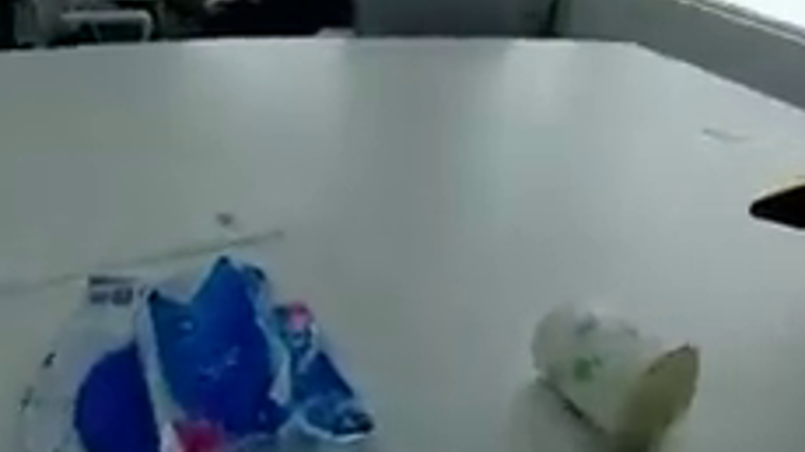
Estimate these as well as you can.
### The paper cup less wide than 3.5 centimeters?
No.

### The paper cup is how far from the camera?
Roughly 37.2 centimeters.

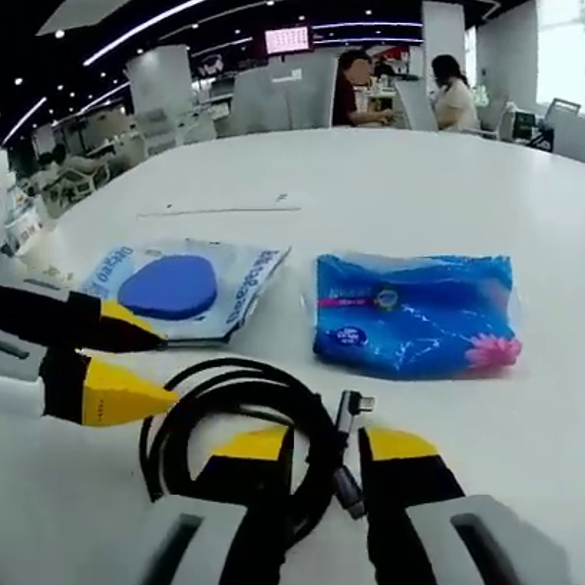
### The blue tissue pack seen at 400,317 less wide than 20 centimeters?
Yes.

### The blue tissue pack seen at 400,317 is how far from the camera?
Roughly 19.0 centimeters.

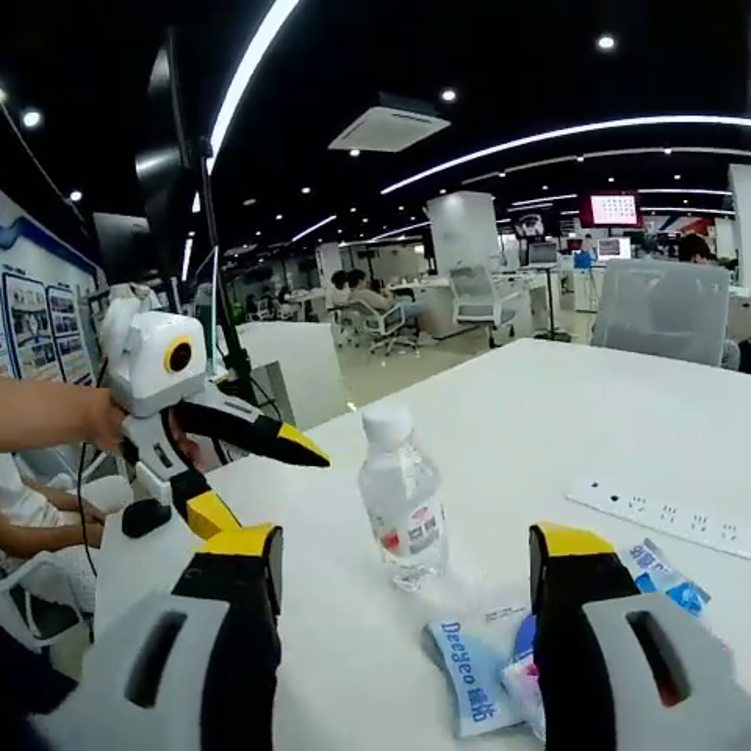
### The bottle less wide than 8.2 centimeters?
Yes.

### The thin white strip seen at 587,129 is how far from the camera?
Roughly 264.0 centimeters.

